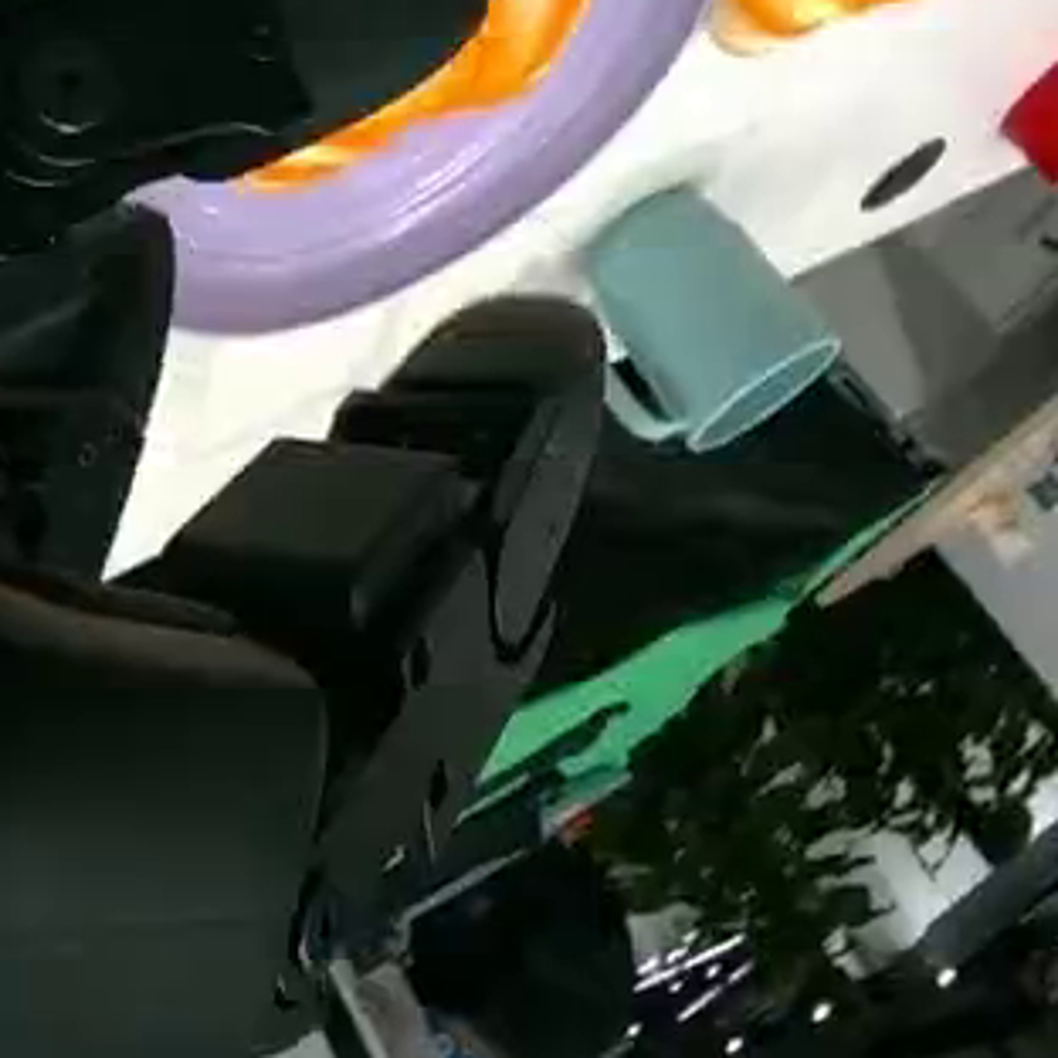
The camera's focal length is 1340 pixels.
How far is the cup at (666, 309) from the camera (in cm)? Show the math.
Physical size ≈ 11.0 cm
Endpoints: (598, 234), (764, 417)
Apparent size = √((764 − 598)² + (417 − 234)²) = 247 px
Depth = focal length × physical size / apparent size = 1340 × 11.0 / 247 = 59.7 cm
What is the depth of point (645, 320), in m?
0.566
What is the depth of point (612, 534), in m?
1.083
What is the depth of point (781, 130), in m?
0.593
